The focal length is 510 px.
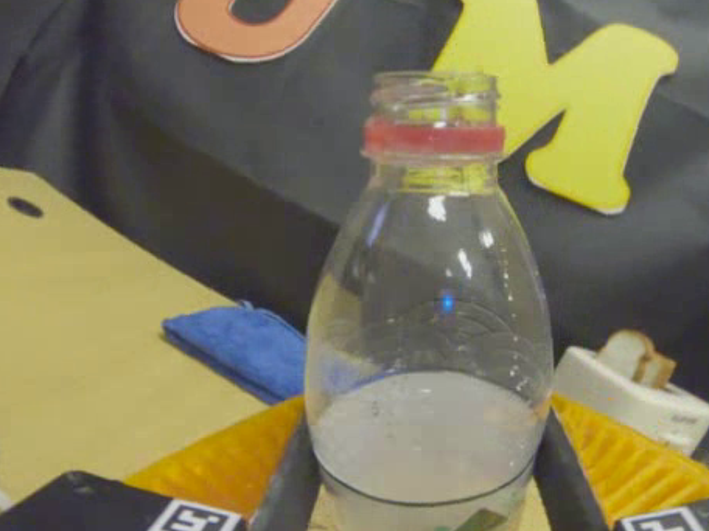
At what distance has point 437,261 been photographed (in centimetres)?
9.9

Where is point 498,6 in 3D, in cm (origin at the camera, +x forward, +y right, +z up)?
(63.5, 20.7, 43.3)

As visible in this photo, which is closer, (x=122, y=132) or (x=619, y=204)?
(x=619, y=204)

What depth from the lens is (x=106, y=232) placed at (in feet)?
2.557

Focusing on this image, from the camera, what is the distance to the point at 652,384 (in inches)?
18.20

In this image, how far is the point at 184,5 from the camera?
2.584 feet

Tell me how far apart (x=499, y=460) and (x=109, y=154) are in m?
0.893

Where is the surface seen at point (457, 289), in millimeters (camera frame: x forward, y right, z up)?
(99, 20, -6)

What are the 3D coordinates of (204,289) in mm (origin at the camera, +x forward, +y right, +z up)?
(740, -227, -48)

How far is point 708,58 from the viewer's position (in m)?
0.538

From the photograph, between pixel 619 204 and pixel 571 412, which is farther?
pixel 619 204

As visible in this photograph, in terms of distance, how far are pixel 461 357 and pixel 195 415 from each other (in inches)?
13.98

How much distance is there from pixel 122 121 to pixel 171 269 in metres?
0.317

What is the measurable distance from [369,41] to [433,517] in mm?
750

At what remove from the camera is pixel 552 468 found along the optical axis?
0.107 metres

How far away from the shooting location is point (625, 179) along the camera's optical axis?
577mm

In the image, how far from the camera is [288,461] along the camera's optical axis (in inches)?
4.25

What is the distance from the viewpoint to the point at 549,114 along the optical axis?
60.8 centimetres

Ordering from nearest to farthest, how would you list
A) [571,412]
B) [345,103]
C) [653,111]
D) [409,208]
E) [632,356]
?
1. [409,208]
2. [571,412]
3. [632,356]
4. [653,111]
5. [345,103]

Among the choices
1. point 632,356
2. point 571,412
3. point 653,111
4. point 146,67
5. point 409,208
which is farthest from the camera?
point 146,67

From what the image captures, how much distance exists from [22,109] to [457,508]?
1169mm

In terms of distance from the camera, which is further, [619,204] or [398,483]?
[619,204]

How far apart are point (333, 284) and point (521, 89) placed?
62.2 centimetres
